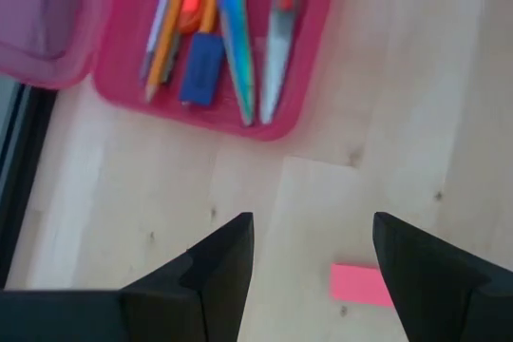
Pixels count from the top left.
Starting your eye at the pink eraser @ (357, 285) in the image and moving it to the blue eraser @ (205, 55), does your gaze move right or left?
left

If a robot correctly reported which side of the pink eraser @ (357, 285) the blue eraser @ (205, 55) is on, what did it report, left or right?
left

